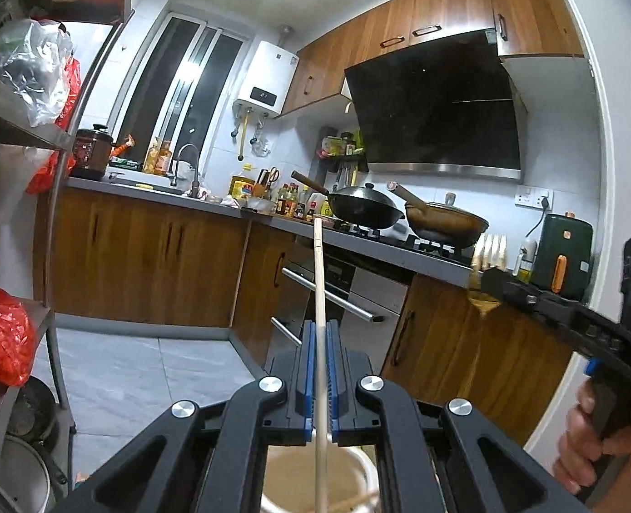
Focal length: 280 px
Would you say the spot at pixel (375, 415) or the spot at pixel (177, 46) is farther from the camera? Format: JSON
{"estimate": "spot at pixel (177, 46)"}
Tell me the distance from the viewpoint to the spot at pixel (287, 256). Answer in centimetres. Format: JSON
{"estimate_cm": 115.7}
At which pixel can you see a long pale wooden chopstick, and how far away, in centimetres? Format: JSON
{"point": [319, 272], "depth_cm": 15.5}
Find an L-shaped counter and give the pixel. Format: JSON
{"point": [366, 246]}
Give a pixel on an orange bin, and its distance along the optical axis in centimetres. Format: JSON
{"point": null, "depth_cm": null}
